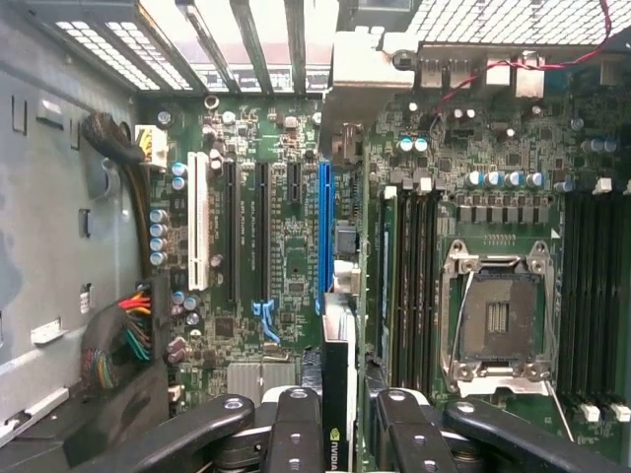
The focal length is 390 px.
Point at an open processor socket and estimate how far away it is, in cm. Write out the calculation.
Position in the image: (495, 319)
Opposite edges: (496, 255), (499, 387)
Apparent size = √((499 − 496)² + (387 − 255)²) = 132 px
Physical size ≈ 8.6 cm
Distance from the camera = focal length × physical size / apparent size = 390 × 8.6 / 132 = 25.4 cm
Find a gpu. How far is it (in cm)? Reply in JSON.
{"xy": [337, 378], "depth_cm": 11.9}
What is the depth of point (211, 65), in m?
0.206
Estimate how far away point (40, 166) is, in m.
0.163
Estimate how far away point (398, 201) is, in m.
0.243
